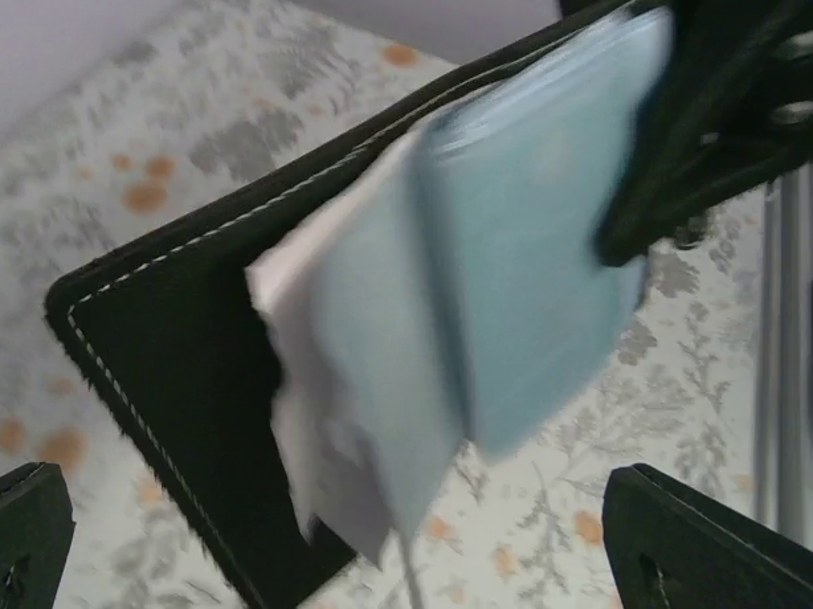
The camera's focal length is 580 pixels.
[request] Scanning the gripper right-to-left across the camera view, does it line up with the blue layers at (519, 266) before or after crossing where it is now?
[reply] before
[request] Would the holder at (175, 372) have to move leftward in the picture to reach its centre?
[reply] no
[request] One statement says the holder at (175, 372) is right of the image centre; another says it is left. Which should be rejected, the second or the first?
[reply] the first
